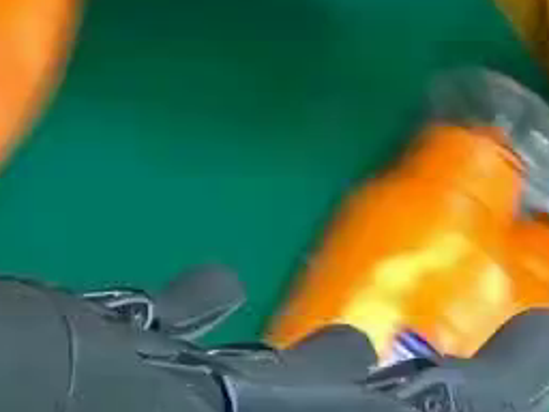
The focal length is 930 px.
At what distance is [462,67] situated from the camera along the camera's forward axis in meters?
0.434

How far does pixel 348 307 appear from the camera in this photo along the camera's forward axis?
367 mm

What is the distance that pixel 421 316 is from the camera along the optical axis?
0.376 metres

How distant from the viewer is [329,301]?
37.3 cm

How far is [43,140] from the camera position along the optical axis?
0.302 metres

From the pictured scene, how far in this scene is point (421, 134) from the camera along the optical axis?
16.74 inches
